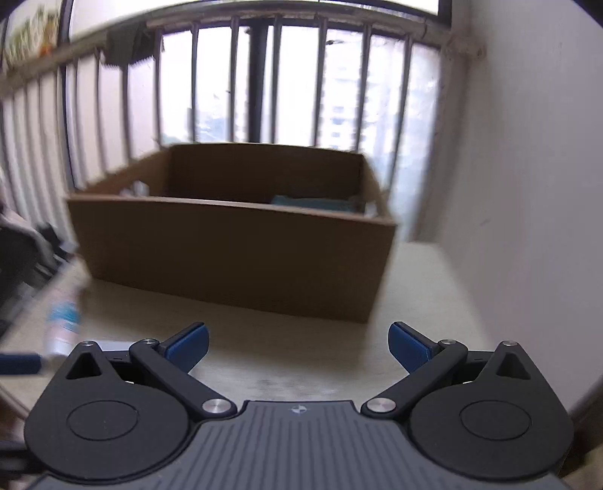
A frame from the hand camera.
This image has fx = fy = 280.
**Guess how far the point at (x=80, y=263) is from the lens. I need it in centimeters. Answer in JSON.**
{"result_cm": 32.8}

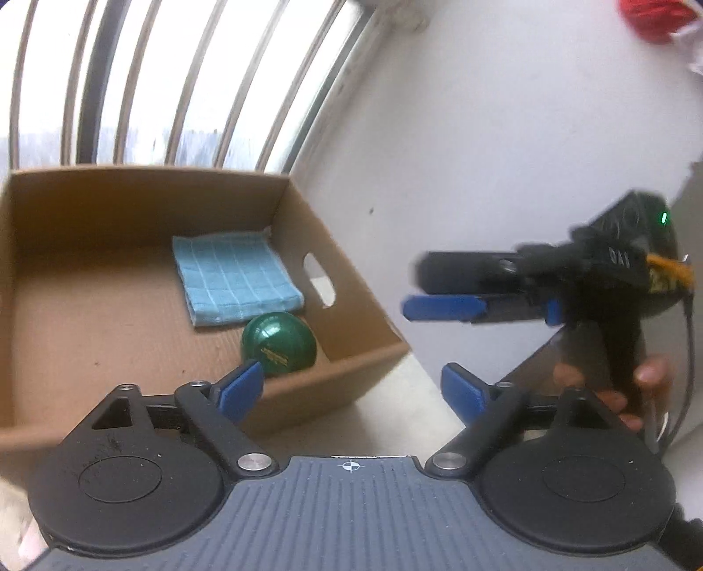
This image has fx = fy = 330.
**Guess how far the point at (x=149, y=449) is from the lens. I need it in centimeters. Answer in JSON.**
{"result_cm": 5.9}

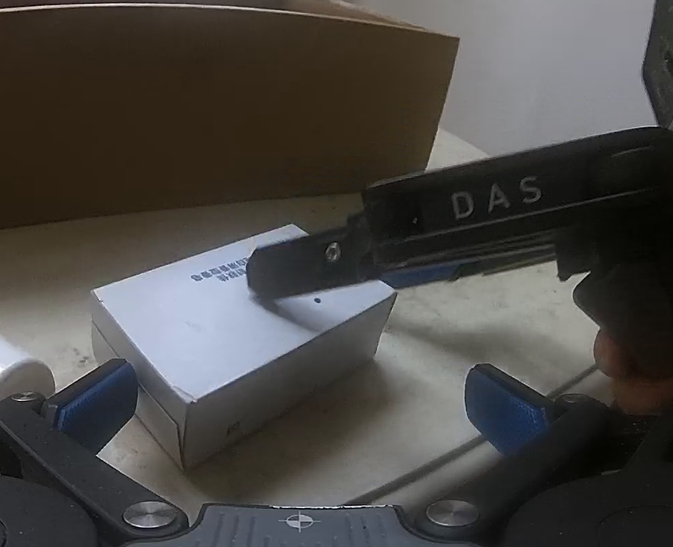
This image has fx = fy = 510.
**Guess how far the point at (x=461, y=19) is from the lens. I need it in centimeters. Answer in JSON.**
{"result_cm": 76.1}

